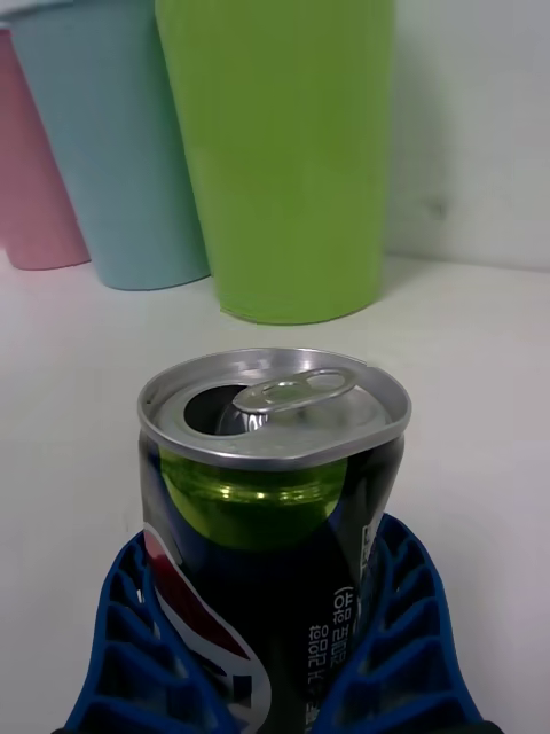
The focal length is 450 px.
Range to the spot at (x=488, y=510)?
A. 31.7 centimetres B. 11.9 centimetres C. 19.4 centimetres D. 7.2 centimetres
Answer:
C
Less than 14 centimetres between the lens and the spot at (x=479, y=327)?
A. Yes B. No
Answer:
B
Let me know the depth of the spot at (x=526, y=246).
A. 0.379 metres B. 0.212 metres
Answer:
A
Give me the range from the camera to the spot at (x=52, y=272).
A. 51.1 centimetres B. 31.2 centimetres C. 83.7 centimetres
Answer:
A
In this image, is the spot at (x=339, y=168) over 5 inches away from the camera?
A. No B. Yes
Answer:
B
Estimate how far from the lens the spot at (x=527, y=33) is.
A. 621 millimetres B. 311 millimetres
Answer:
B
